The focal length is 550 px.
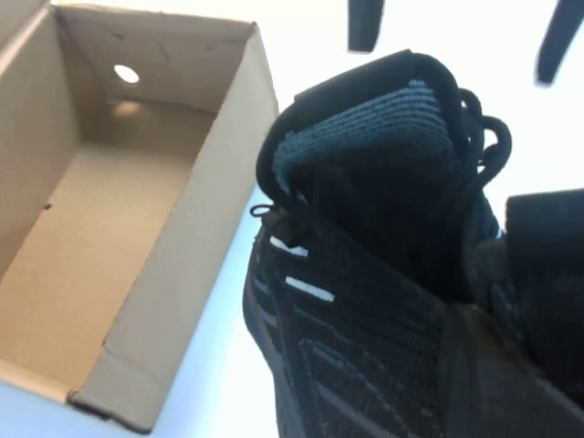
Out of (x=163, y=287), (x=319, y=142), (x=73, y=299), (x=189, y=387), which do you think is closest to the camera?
(x=319, y=142)

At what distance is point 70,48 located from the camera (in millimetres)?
547

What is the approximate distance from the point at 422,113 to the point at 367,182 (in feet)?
0.112

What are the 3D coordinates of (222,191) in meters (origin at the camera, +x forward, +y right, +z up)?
(0.453, -0.055, 0.033)

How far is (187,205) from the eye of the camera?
1.309 feet

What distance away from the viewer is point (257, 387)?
0.442 m

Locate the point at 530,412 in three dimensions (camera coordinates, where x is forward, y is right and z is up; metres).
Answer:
(0.070, 0.030, -0.023)

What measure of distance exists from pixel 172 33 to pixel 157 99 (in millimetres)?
113

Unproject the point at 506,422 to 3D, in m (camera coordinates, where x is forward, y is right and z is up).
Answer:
(0.068, 0.026, -0.023)

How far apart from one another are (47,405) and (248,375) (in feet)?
0.567

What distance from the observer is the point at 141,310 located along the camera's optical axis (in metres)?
0.373

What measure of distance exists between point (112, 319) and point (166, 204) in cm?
12.0

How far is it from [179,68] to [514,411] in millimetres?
516

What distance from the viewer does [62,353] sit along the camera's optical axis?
48.4 centimetres

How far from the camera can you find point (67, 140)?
0.573 metres

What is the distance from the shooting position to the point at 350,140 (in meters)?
0.204

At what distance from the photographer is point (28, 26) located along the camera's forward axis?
51.3 cm

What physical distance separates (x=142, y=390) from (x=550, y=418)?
0.371 metres

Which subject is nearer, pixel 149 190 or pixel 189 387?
pixel 189 387

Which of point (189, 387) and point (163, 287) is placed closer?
point (163, 287)

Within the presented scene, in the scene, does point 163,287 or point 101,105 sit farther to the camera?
point 101,105

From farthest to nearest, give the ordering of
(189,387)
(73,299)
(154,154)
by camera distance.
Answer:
(154,154)
(73,299)
(189,387)

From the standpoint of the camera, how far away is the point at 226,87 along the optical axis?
1.756 ft
